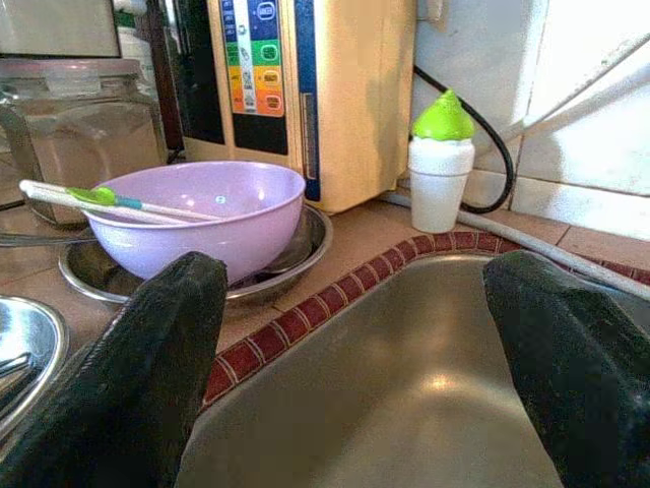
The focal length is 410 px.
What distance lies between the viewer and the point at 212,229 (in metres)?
0.215

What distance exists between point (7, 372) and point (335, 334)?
0.567ft

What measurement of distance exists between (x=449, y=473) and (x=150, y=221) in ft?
0.927

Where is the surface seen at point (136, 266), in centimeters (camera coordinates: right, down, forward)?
(-10.5, 1.6, 22.7)

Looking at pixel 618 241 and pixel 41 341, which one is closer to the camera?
pixel 41 341

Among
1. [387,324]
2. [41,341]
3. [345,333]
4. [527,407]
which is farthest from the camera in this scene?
[387,324]

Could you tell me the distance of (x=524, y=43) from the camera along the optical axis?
34.6 centimetres

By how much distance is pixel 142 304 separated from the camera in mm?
69

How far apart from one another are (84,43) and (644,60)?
437 millimetres

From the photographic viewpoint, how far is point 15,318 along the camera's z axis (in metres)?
0.205

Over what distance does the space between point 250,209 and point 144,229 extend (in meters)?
0.100

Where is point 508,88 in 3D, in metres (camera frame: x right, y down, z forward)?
(0.164, -0.134, 0.365)

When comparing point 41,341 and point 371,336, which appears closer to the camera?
point 41,341

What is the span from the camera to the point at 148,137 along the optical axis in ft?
1.234

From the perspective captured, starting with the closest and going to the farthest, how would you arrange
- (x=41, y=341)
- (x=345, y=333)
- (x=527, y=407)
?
(x=527, y=407), (x=41, y=341), (x=345, y=333)

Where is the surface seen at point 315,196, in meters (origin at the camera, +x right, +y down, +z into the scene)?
(-0.008, -0.035, 0.340)

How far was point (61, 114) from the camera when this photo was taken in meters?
0.323

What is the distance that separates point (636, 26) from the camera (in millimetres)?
299

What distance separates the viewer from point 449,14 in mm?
377

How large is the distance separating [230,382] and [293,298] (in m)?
0.071

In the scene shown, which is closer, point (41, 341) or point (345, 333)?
point (41, 341)

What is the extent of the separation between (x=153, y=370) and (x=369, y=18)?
1.040 feet

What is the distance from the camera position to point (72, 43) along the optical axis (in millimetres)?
331
